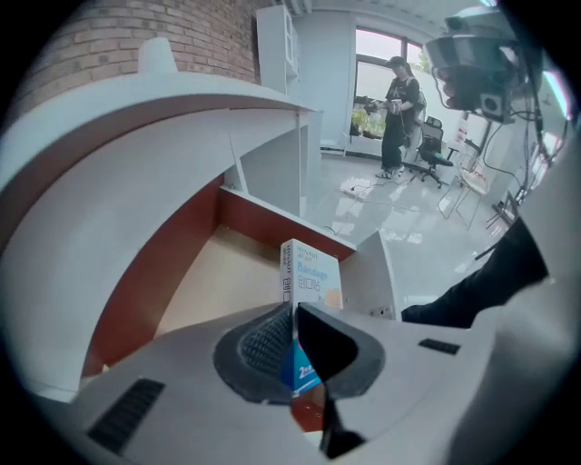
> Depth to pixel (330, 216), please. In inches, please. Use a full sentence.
Pixel (330, 216) has a depth from the camera of 42.1 inches.
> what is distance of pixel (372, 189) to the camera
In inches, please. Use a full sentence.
In camera coordinates, pixel (372, 189) has a depth of 54.2 inches.
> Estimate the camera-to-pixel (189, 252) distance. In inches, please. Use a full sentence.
From where the picture was taken, pixel (189, 252) is about 7.6 inches away.
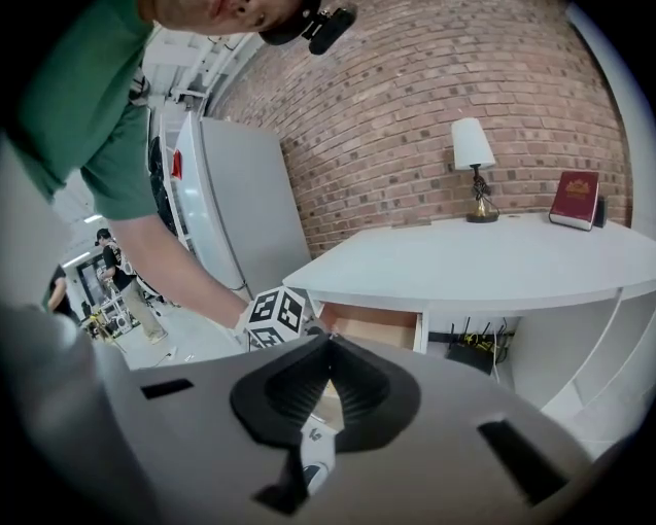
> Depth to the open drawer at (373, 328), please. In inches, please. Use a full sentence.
The open drawer at (373, 328) has a depth from the camera of 17.8 inches.
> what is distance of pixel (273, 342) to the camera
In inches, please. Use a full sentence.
In camera coordinates, pixel (273, 342) has a depth of 8.5 inches.
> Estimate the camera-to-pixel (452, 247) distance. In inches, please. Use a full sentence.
From where the picture was taken, pixel (452, 247) is about 12.5 inches away.
